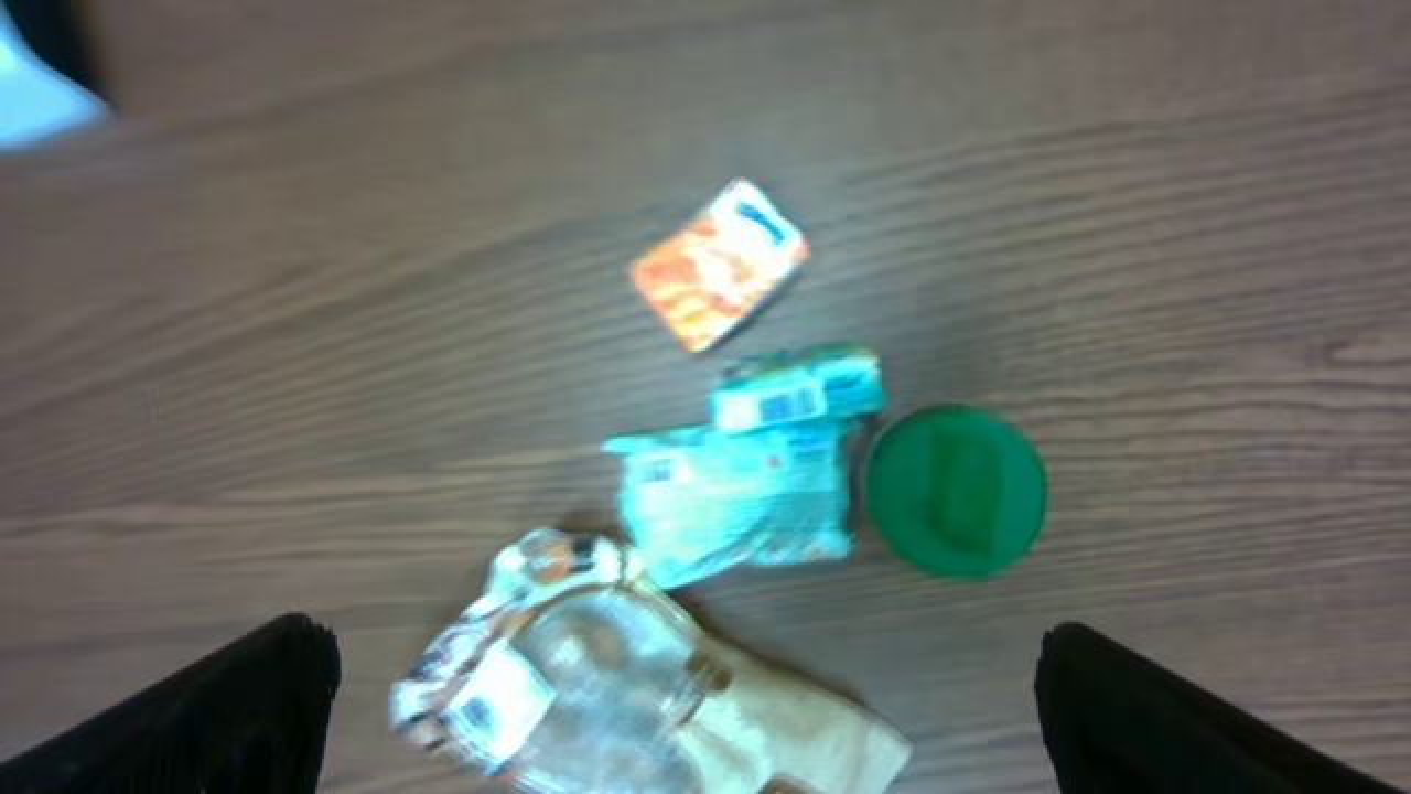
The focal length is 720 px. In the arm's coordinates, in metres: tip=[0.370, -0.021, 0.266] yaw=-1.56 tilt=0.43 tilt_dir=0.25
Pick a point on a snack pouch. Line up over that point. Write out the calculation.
Snack pouch: at (733, 499)
Spot straight below the gripper: (758, 464)
Offset right in the image ≈ -0.012 m
Offset up in the image ≈ -0.018 m
Image right, in the arm's axes = (cos(yaw), sin(yaw)) = (cos(-1.56), sin(-1.56)) = (0.011, -1.000)
Image up, in the arm's axes = (-sin(yaw), cos(yaw)) = (1.000, 0.011)
Move = offset right × image right + offset up × image up = -0.012 × (0.011, -1.000) + (-0.018) × (1.000, 0.011) = (-0.018, 0.012) m
Goal = tip + move = (0.370, -0.021) + (-0.018, 0.012) = (0.352, -0.009) m
Length of the move = √((-0.018)² + 0.012²) = 0.022 m
Already lined up (within 0.02 m)? 0.022 ≥ 0.02, so no
